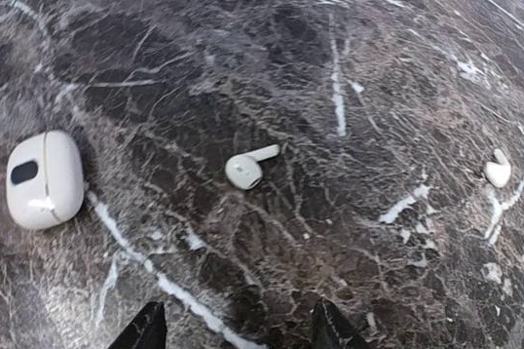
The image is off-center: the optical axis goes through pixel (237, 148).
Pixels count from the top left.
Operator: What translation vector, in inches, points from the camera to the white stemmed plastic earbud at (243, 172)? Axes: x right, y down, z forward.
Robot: [0.1, 0.4, 6.4]
